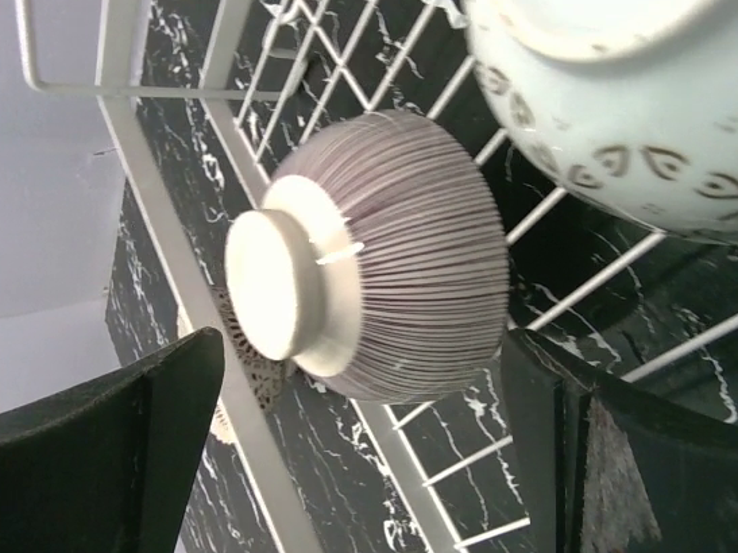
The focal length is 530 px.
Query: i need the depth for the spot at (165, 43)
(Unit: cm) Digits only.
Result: 48.2
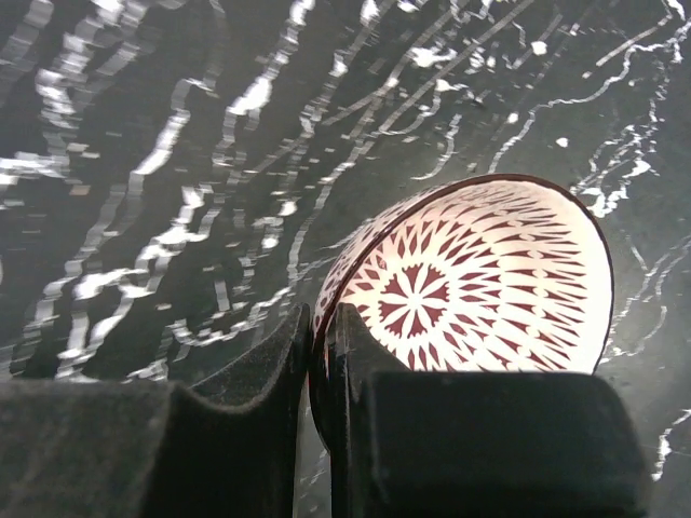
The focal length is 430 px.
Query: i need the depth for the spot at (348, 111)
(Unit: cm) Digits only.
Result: 23.2
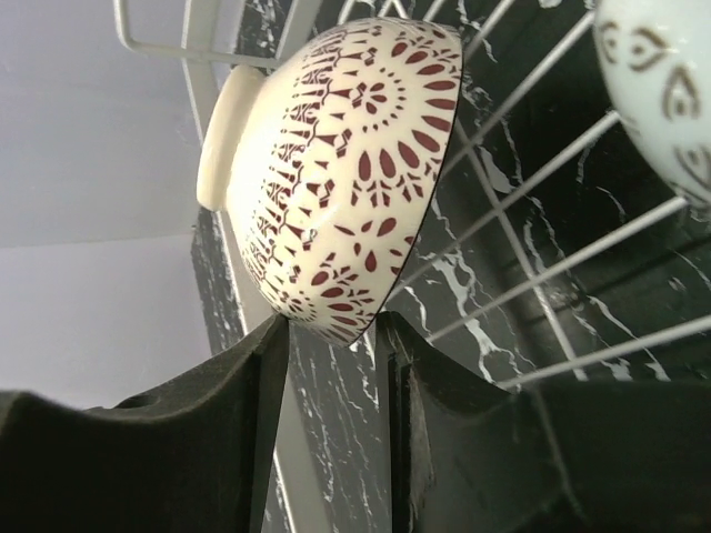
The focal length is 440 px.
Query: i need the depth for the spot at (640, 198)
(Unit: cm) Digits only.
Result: 14.5
